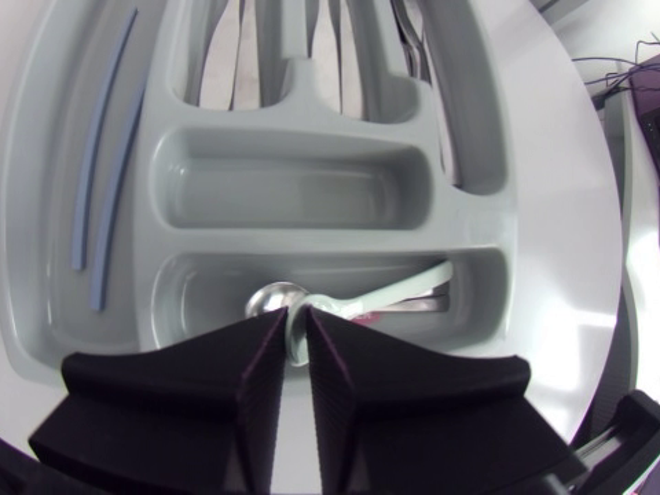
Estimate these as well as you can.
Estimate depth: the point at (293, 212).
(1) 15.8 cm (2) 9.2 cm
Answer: 1
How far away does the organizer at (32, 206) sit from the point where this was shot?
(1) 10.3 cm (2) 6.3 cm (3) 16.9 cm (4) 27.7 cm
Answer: 1
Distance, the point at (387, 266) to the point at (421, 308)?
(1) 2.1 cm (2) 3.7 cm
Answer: 2
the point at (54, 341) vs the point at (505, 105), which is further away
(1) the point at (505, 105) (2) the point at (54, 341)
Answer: 1
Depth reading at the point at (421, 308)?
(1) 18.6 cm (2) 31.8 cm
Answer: 1
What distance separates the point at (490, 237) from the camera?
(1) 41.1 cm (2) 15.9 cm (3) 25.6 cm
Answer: 2
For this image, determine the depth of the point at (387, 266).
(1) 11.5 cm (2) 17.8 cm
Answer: 2
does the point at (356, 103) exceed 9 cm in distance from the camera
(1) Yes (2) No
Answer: 1
